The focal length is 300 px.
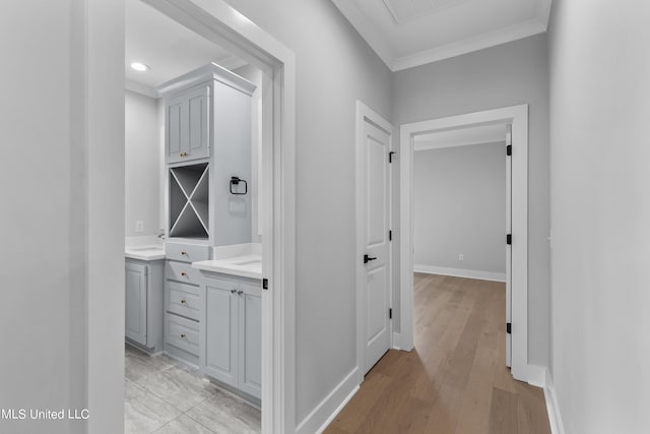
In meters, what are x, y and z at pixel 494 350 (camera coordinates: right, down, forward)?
(1.63, 1.28, 2.88)

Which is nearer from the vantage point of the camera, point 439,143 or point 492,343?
point 492,343

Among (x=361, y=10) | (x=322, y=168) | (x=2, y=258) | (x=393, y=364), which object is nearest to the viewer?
(x=2, y=258)

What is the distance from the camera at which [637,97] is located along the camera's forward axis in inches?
25.3

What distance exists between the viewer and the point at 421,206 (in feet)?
22.1

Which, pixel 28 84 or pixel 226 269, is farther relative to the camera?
pixel 226 269

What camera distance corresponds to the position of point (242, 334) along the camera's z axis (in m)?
2.08

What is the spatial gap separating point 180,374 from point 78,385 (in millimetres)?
1906

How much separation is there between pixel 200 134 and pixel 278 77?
4.45ft

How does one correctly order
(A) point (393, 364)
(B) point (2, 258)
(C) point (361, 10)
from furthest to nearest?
(A) point (393, 364) → (C) point (361, 10) → (B) point (2, 258)

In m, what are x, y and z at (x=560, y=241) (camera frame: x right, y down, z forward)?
(1.33, 0.14, 1.69)

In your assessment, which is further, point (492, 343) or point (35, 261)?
point (492, 343)

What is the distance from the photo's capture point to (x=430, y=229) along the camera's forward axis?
6637 mm

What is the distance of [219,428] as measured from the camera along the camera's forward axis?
1.86 meters

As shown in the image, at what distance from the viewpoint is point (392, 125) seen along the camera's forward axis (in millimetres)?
2959

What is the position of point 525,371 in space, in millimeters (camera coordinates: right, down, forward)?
(1568, 1207, 2336)

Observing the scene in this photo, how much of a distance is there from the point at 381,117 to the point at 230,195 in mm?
1534

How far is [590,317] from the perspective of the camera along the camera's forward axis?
1.02 metres

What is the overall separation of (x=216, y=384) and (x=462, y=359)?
213 cm

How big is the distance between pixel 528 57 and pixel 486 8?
1.72 feet

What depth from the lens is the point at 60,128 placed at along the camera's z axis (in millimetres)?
834

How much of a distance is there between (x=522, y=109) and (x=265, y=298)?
241 cm

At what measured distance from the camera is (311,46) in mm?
1779
